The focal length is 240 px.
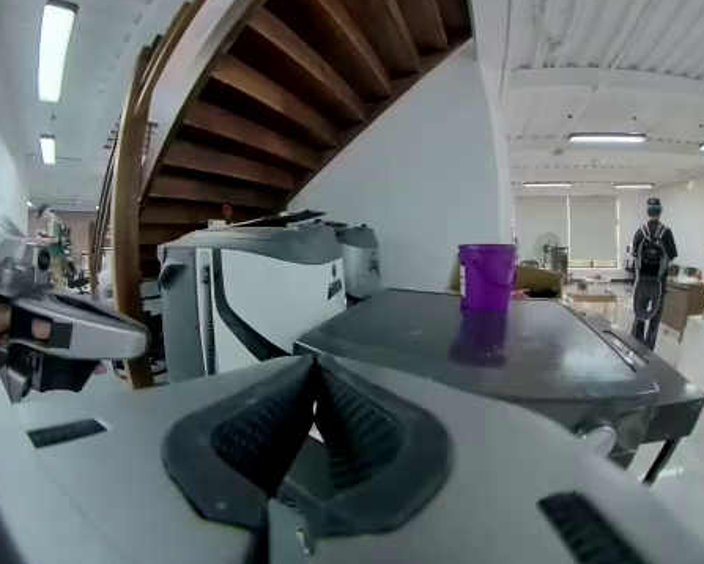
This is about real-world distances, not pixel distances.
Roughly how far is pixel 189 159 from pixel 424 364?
1.483 metres

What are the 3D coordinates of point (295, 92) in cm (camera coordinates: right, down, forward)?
(-31.6, -112.4, 109.9)

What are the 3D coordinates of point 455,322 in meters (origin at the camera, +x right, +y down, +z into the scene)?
(0.240, 0.096, 0.540)

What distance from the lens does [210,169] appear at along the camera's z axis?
3.887 ft

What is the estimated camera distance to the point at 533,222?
477.9 cm

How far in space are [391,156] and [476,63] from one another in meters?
0.975

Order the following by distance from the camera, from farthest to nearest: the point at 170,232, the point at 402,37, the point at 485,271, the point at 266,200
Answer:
the point at 266,200, the point at 170,232, the point at 402,37, the point at 485,271

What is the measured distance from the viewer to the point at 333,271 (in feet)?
2.733

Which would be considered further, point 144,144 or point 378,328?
point 144,144

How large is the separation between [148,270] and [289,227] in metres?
1.539

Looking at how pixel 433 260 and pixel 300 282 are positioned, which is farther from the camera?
pixel 433 260

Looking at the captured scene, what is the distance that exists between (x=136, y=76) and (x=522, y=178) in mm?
6073

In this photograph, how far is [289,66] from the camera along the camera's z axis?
0.864 m

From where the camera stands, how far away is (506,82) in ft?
4.638

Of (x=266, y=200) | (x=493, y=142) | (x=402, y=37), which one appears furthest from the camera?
(x=266, y=200)

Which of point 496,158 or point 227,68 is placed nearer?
point 227,68

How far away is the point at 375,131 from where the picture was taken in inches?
61.58

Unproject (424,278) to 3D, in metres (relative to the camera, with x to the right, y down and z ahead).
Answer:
(0.524, -0.021, 1.704)

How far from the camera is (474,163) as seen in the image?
140.1 cm

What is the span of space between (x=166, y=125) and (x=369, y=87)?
1.312 metres

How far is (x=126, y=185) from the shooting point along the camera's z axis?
3.039 feet

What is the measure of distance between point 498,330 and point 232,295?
683 millimetres

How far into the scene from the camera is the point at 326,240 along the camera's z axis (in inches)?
32.10
